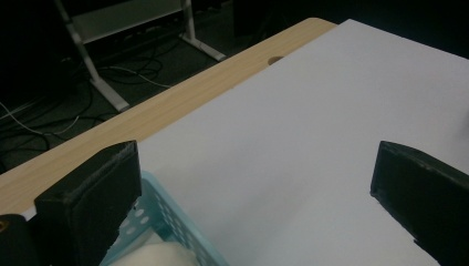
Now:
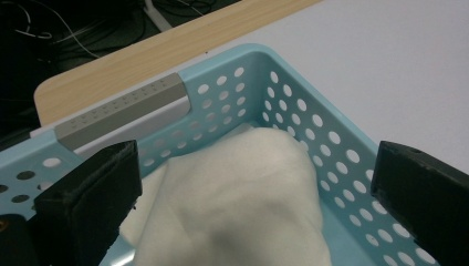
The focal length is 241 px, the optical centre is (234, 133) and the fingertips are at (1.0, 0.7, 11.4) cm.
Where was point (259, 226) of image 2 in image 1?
out of view
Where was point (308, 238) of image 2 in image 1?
out of view
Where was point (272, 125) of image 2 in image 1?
[172, 229]
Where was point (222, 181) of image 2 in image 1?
out of view
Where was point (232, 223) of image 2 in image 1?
out of view
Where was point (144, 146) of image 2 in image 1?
out of view
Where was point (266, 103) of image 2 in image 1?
[161, 212]
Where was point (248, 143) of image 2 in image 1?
[138, 262]
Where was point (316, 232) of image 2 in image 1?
out of view
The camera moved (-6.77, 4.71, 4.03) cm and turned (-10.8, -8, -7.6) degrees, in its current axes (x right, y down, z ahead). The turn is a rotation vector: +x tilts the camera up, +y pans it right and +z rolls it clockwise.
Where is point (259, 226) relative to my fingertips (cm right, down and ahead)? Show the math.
Match in image 1: out of view, so can't triangulate
Depth: about 14.3 cm
Right of the camera = (x - centre x) * depth / focal length = (259 - 234) * 14.3 / 241 = 1.5 cm
Down from the camera = (y - centre y) * depth / focal length = (226 - 133) * 14.3 / 241 = 5.5 cm
Offset = (right, down, depth) - fingertips = (1.5, 5.5, 14.3) - (1.0, 0.7, 11.4) = (0.5, 4.8, 2.9) cm
Would the fingertips close on that exact spot? no
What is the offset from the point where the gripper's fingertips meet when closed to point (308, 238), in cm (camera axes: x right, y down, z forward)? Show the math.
Match in image 1: out of view, so can't triangulate
Depth: about 13.4 cm
Right of the camera = (x - centre x) * depth / focal length = (308 - 234) * 13.4 / 241 = 4.1 cm
Down from the camera = (y - centre y) * depth / focal length = (238 - 133) * 13.4 / 241 = 5.8 cm
Offset = (right, down, depth) - fingertips = (4.1, 5.8, 13.4) - (1.0, 0.7, 11.4) = (3.1, 5.1, 2.0) cm
Would the fingertips close on that exact spot? no
